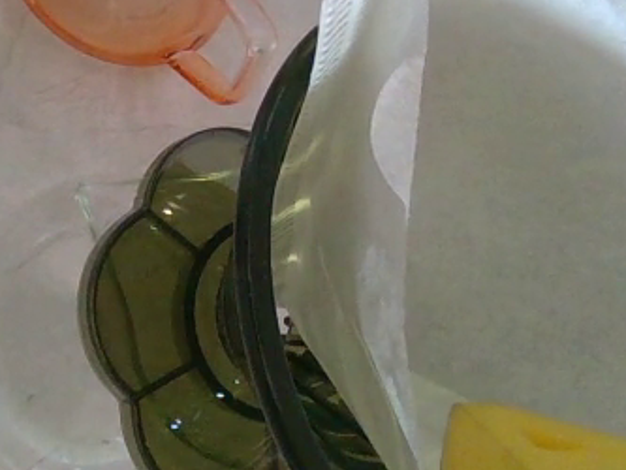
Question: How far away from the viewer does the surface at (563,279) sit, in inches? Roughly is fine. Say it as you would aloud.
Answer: Six inches.

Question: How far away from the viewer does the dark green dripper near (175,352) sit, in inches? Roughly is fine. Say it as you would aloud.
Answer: Seven inches.

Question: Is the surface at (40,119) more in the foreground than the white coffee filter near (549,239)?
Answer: No.

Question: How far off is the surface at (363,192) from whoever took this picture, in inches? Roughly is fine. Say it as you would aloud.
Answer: Four inches.

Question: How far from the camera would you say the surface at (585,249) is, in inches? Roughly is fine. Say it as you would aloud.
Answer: Six inches.

